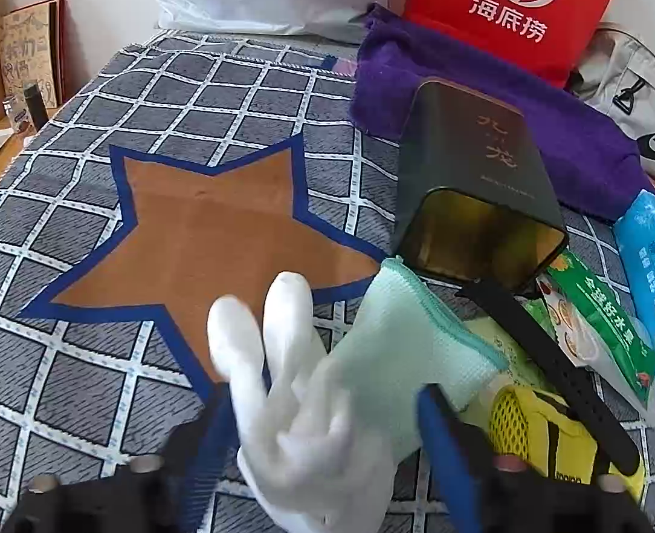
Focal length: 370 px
Input: I need to know which of the mint cloth at (413, 336) and the spot at pixel (585, 328) is farther from the camera.
Output: The spot at pixel (585, 328)
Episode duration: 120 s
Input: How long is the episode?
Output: 120 s
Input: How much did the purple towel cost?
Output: Can't tell from the photo.
Input: What's the difference between how far the purple towel at (545, 117) is and how far the white glove at (310, 438) is from the camera? A rough figure will do.
Output: 26cm
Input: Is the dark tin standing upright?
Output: No, it's on its side.
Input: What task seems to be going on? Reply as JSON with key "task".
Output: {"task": "picking up a white glove or the mint cloth"}
Input: Calculate the distance from the mint cloth at (413, 336) to the purple towel at (545, 117). A rough figure will do.
Output: 39cm
